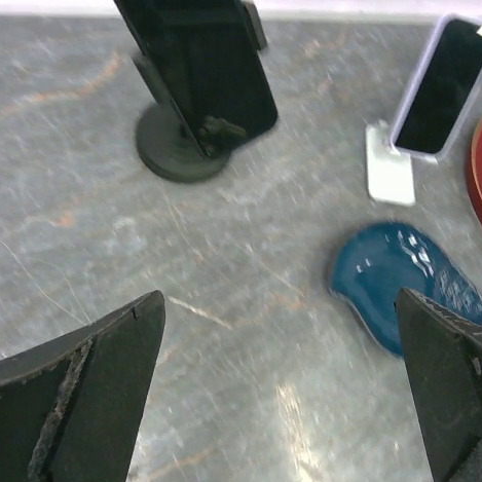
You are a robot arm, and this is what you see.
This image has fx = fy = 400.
> Suppose the arm on whichever side of the frame is closer handles the blue dish at column 388, row 257. Is that the right-side arm?
yes
> If this image were spun half a turn, would the gripper appear right of the phone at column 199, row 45?
no
> Which way, left or right, should you tell someone standing in front of the camera and facing it to turn so the blue dish at column 388, row 257 is straight ahead?
left
